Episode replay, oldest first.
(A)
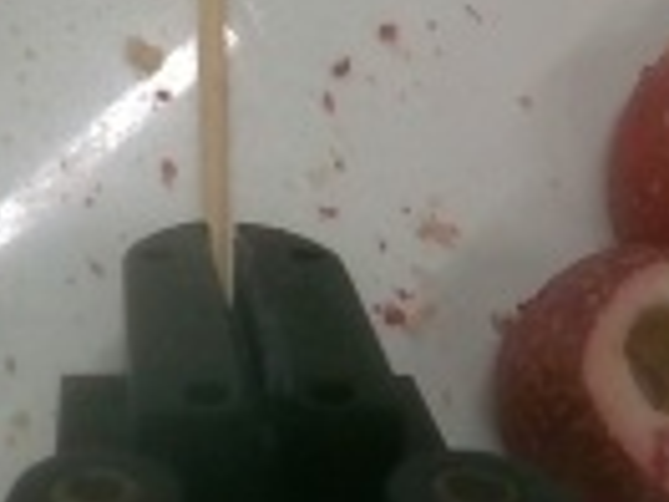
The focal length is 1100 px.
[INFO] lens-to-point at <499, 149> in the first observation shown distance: 0.130 metres
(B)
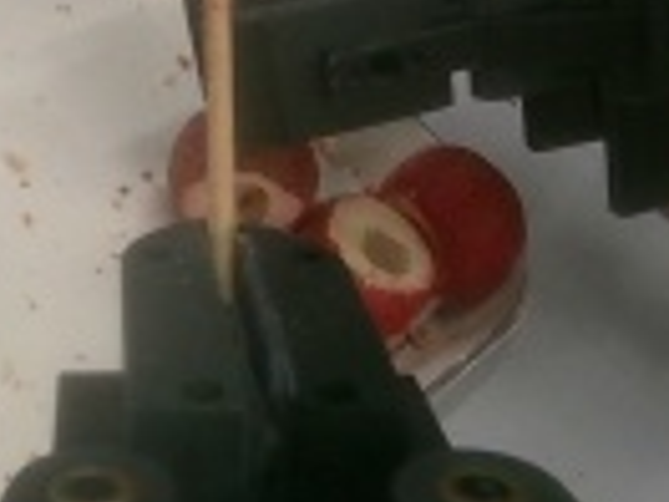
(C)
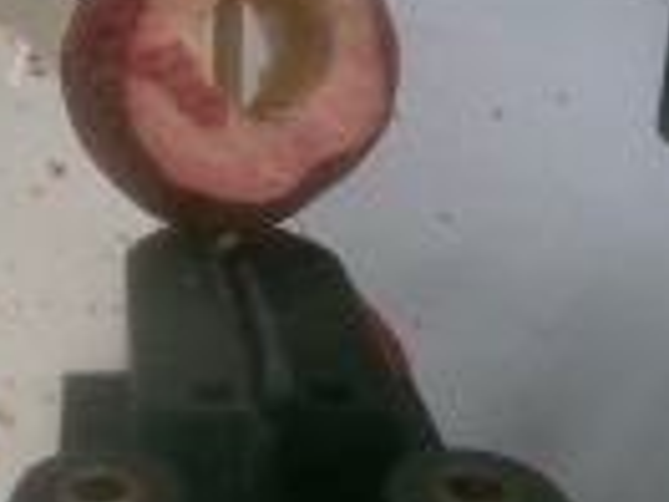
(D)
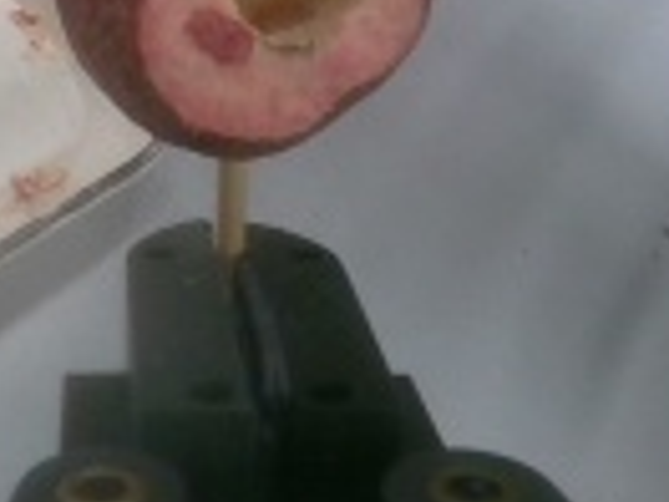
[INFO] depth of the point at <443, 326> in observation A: 0.122 metres
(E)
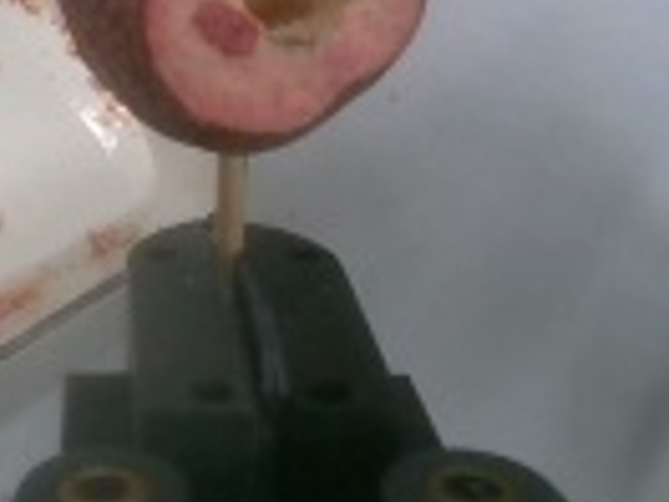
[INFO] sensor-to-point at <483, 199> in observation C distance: 0.308 metres
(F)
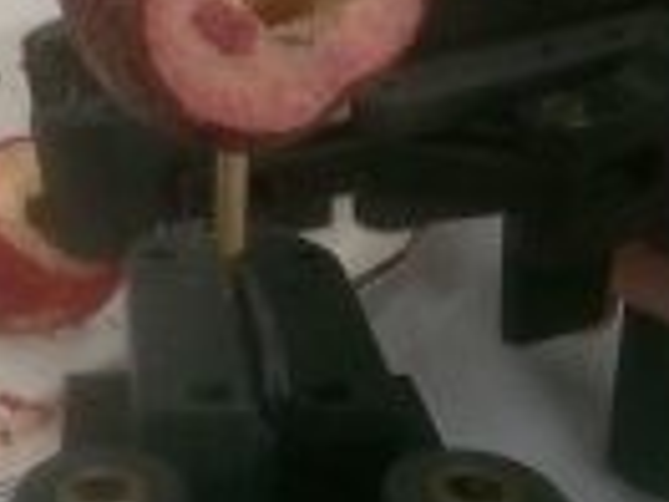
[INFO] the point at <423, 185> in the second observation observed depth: 0.222 metres
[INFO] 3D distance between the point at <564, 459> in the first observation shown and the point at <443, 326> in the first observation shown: 0.020 metres
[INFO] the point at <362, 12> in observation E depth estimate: 0.078 metres
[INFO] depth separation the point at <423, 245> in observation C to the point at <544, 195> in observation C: 0.048 metres
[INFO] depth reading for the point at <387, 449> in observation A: 0.077 metres
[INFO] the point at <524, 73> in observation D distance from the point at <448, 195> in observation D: 0.061 metres
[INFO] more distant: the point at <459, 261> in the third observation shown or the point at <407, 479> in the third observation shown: The point at <459, 261> in the third observation shown
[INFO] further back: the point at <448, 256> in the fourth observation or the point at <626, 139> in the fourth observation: The point at <626, 139> in the fourth observation
